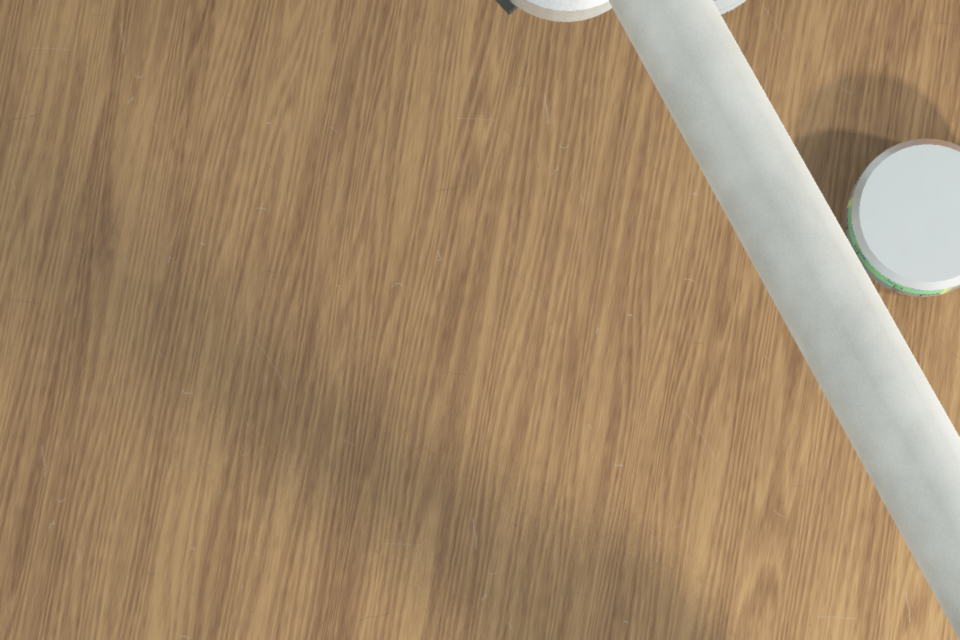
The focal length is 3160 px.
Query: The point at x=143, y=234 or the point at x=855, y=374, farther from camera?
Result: point at x=143, y=234
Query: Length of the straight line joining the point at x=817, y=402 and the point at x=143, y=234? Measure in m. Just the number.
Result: 0.39
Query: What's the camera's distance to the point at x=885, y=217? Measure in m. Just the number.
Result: 1.74
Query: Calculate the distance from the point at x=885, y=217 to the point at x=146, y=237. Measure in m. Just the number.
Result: 0.41
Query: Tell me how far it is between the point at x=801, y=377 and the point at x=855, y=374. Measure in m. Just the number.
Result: 0.48
